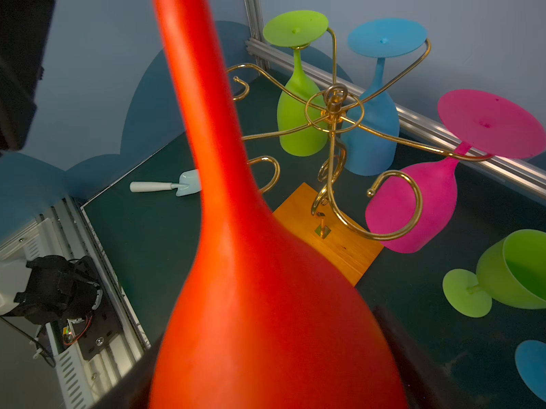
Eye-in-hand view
depth at the spot at 422,224 = 9.8 inches.
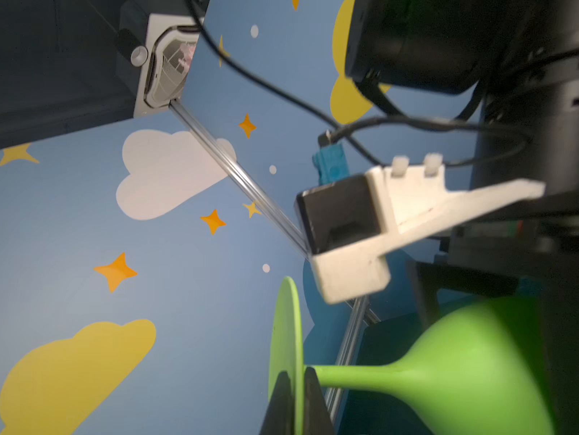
depth at the spot at 546,18 = 3.9 inches.
